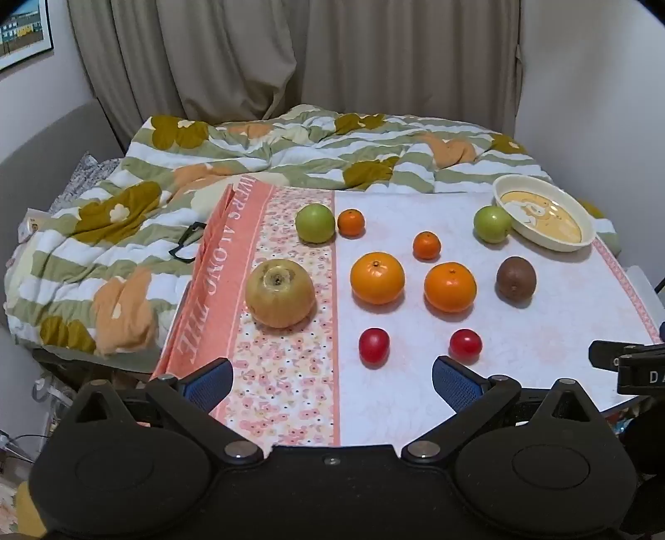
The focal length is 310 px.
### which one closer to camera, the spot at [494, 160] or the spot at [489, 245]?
The spot at [489, 245].

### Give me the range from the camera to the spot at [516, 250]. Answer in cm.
39.1 cm.

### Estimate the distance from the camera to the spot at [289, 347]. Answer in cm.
31.3 cm.

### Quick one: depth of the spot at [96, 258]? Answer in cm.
70.0 cm.

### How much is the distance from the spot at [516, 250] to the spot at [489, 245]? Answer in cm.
4.4 cm.

